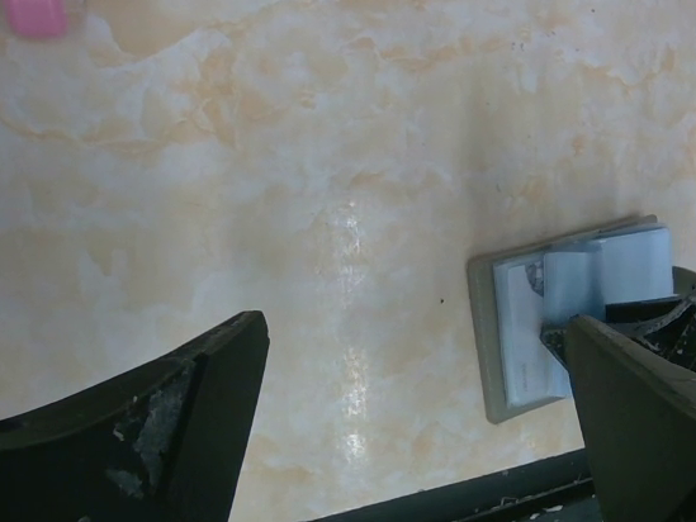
### Which is the far one, the surface at 547,458 or the surface at 159,266?
The surface at 547,458.

### What's the camera depth reading for the surface at 694,153?
39.0 centimetres.

### Using depth, how far is the surface at 547,458 from the surface at 398,283?
16.7 centimetres.

